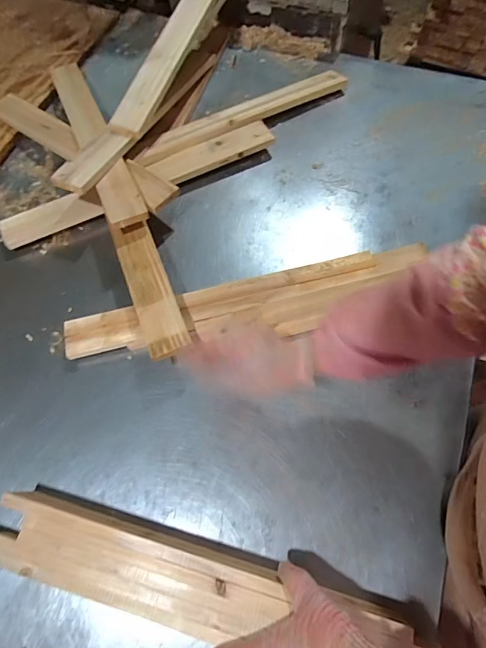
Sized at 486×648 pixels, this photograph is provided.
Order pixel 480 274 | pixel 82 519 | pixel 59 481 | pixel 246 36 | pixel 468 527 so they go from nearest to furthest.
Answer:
pixel 480 274
pixel 468 527
pixel 82 519
pixel 59 481
pixel 246 36

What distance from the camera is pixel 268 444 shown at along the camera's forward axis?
54.8 cm

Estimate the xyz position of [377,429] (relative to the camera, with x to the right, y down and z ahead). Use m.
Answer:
(0.195, 0.152, 0.555)

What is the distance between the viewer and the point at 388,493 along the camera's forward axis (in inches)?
20.58

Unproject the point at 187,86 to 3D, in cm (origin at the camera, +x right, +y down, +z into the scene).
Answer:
(-11.8, -50.4, 82.8)

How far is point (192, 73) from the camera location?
0.83m

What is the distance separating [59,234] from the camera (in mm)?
683

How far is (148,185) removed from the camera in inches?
25.51

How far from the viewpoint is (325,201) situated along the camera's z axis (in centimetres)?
70.5

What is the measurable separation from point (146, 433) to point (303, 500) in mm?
238

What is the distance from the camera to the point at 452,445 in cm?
54.2

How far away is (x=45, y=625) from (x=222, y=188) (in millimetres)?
697

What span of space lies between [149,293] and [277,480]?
322 mm

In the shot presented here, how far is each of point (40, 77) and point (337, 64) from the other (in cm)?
64.3

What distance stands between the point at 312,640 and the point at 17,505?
360 mm

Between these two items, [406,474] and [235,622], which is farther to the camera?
[406,474]

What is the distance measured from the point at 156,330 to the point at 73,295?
201mm

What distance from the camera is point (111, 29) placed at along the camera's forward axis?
920mm

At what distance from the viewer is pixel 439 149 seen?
734mm

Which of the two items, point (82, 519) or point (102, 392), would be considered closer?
point (82, 519)

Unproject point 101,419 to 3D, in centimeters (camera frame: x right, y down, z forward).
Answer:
(-20.7, 14.0, 56.4)

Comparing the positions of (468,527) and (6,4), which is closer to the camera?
(468,527)

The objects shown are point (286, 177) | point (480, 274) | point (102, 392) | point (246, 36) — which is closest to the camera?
point (480, 274)
